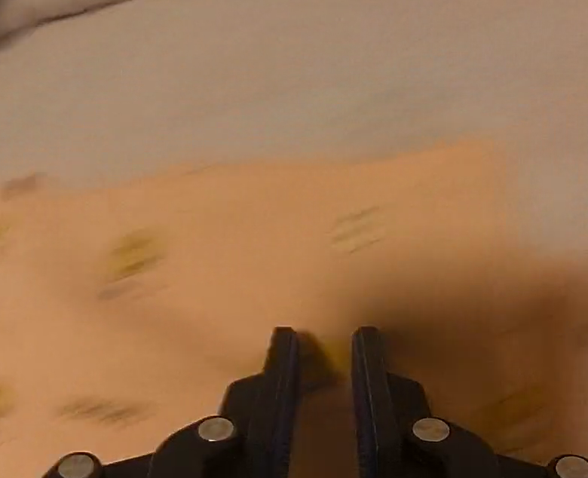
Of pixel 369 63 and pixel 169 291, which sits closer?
pixel 169 291

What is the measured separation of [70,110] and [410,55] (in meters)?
0.183

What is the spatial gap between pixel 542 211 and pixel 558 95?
0.163 feet

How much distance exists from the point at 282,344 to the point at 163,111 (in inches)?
5.33

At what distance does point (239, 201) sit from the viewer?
0.150 metres

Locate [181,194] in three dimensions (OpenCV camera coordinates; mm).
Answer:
(-40, -15, 160)

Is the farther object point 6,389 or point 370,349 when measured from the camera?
point 6,389

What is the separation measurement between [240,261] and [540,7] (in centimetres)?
16.1

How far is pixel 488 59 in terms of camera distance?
15.4 centimetres

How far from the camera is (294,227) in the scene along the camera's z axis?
13.9 cm

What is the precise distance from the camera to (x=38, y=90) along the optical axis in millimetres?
265

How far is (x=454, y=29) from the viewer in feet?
0.551

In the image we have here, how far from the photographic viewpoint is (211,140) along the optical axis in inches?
7.00

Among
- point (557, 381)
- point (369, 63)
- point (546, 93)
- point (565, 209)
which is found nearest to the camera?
point (557, 381)

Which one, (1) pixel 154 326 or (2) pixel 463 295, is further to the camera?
(1) pixel 154 326

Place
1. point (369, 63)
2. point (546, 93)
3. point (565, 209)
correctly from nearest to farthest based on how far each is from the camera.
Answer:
point (565, 209)
point (546, 93)
point (369, 63)

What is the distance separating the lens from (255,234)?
0.466 ft

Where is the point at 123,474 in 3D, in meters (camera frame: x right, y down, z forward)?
(-0.032, 0.042, 0.072)

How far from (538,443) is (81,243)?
161 millimetres

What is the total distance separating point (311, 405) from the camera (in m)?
0.111

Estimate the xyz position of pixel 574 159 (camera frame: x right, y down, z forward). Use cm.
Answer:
(8.6, -2.4, 12.3)

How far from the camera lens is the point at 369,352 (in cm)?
10.0

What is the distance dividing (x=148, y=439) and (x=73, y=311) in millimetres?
55
